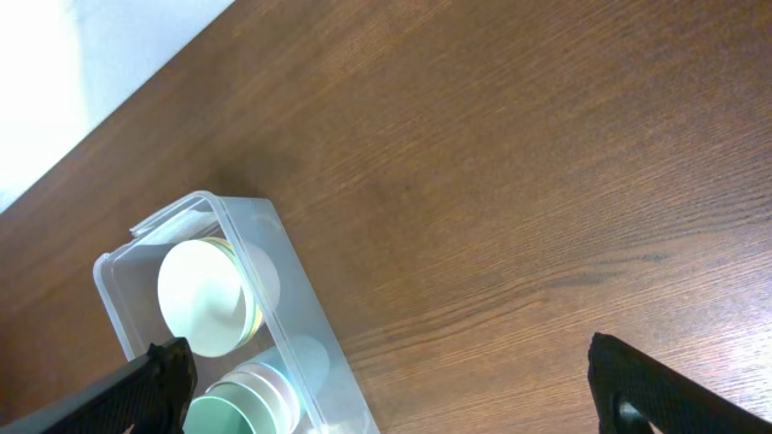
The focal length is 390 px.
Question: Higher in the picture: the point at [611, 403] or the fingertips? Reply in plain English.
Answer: In the picture, the fingertips appear higher than the point at [611, 403].

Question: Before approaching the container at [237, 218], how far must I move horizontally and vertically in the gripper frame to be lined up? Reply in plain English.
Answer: You'd move 13.6 cm to the left and 8.1 cm down.

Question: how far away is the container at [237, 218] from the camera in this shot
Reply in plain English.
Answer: 36.0 cm from the camera.

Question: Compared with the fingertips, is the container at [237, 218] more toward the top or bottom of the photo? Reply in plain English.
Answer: The container at [237, 218] is nearer the top of the photo than the fingertips.

